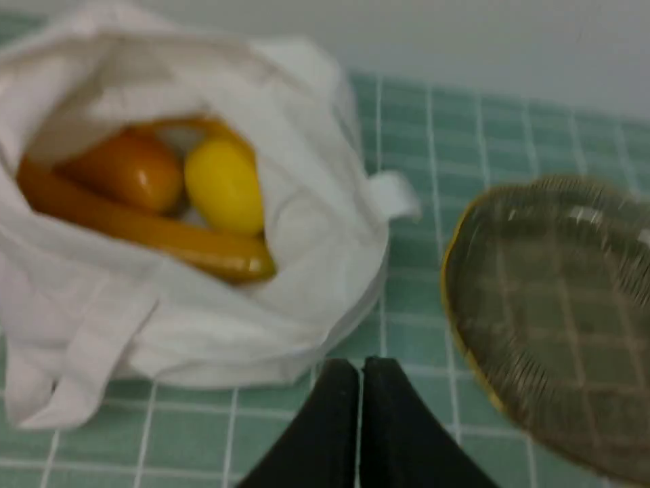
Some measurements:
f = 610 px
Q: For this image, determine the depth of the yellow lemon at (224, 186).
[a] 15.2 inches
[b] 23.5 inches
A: a
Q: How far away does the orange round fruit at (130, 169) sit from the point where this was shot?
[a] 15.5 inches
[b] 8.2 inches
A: a
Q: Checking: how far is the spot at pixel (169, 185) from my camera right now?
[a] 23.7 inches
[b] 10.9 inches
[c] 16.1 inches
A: c
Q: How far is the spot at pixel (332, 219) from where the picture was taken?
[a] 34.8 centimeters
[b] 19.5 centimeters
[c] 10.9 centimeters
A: a
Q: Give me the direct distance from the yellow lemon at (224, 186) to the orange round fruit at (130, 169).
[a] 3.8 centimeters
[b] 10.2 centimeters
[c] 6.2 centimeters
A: c
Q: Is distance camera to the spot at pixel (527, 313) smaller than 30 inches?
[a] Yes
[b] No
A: a
